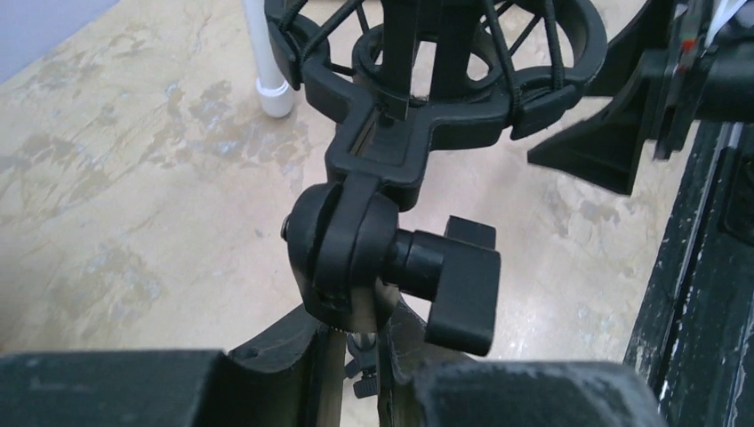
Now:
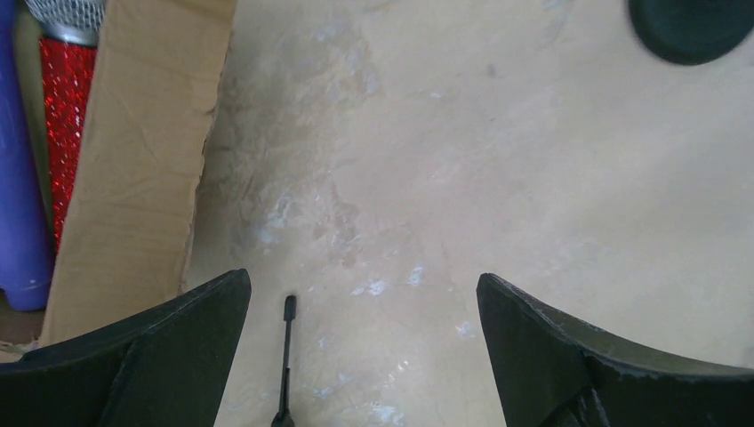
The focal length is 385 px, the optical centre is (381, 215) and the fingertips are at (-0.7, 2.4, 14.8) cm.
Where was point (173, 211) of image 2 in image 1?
out of view
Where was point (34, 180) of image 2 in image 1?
out of view
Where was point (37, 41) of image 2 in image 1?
out of view
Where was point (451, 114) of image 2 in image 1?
[238, 282]
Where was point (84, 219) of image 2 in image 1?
out of view
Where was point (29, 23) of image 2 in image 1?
out of view
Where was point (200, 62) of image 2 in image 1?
out of view
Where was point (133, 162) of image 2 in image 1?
out of view
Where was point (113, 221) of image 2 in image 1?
out of view
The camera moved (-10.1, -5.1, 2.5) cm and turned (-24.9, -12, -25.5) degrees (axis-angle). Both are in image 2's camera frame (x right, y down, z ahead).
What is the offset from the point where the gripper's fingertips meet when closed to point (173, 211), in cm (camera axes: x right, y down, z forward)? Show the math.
In image 1: out of view, so can't triangulate
Estimated depth ~ 23.5 cm
Right of the camera = (x - centre x) * depth / focal length = (173 - 381) * 23.5 / 385 = -12.7 cm
Down from the camera = (y - centre y) * depth / focal length = (211 - 215) * 23.5 / 385 = -0.2 cm
From the fingertips = (right, down, depth) - fingertips = (-12.7, -0.2, 23.5) - (-0.7, 2.4, 14.8) = (-12.0, -2.6, 8.7) cm
Between the fingers? no
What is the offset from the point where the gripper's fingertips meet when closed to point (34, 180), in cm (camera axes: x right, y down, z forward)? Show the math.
In image 1: out of view, so can't triangulate
Estimated depth ~ 23.3 cm
Right of the camera ~ -21.3 cm
Down from the camera ~ -2.1 cm
From the fingertips = (right, down, depth) - fingertips = (-21.3, -2.1, 23.3) - (-0.7, 2.4, 14.8) = (-20.6, -4.5, 8.5) cm
Between the fingers? no
